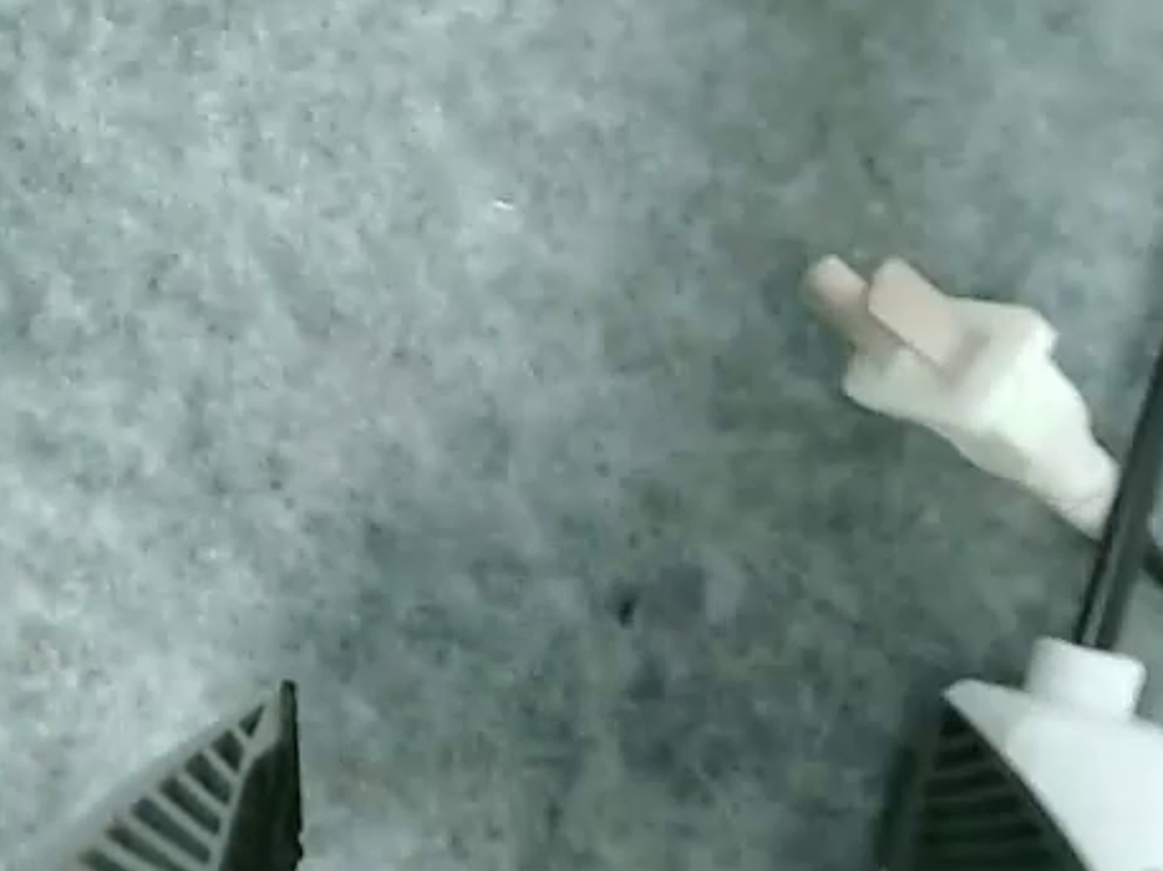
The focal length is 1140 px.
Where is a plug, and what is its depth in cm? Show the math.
Location: (961, 366)
Endpoints: (807, 278), (1096, 442)
Size in the image = sqrt((1096 - 807)**2 + (442 - 278)**2) = 332 px
Physical size ~ 3.7 cm
Depth = focal length * physical size / size in the image = 1140 * 3.7 / 332 = 12.7 cm
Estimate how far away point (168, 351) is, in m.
0.133
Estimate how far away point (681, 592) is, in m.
0.143
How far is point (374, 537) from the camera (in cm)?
13.8
